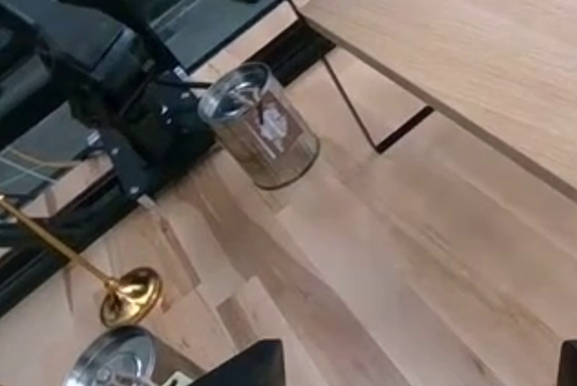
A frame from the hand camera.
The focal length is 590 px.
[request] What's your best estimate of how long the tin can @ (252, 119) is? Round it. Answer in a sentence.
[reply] The actual length of the tin can @ (252, 119) is close to 0.11 metres.
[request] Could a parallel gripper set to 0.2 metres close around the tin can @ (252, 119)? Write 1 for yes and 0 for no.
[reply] 1
